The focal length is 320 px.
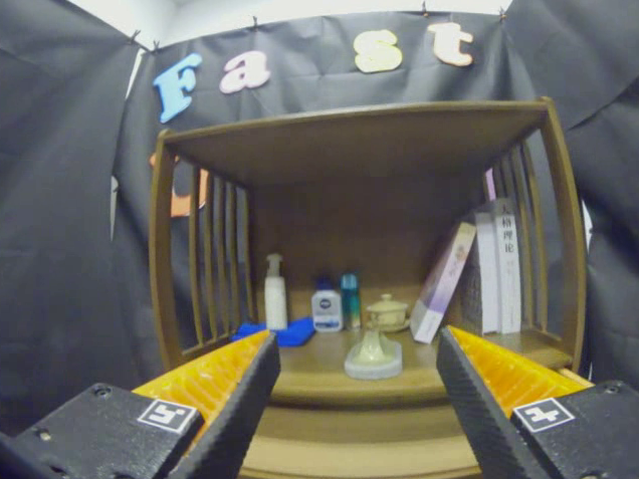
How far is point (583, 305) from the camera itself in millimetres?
271

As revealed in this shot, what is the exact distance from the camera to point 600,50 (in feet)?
1.53

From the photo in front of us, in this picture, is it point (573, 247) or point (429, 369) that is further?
point (429, 369)

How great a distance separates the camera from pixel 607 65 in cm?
46.9

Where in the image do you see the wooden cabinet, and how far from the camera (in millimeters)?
[365, 241], 676 millimeters

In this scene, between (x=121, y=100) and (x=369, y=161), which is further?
(x=121, y=100)

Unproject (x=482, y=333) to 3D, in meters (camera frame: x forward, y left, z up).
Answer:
(0.472, -0.265, -0.191)

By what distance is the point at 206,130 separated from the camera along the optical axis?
1.330ft

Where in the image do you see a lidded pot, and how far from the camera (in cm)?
(387,312), 58.3 cm

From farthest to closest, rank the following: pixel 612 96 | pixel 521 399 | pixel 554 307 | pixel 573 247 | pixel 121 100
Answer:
pixel 121 100, pixel 554 307, pixel 612 96, pixel 573 247, pixel 521 399

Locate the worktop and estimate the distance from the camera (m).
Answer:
[315, 382], 0.380 m

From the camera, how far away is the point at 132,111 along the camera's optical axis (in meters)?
1.13

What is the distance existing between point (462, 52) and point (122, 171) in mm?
1467

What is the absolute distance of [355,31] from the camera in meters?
1.06

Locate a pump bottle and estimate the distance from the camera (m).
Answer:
(275,293), 0.658 m

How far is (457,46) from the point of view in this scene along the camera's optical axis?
971 millimetres

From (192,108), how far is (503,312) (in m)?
1.30

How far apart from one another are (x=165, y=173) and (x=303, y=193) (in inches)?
13.44

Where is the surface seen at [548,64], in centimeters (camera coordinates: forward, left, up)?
(74.3, -77.8, 68.3)

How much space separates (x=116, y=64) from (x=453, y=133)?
1.47 metres

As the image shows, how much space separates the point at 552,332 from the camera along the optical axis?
35.5 centimetres
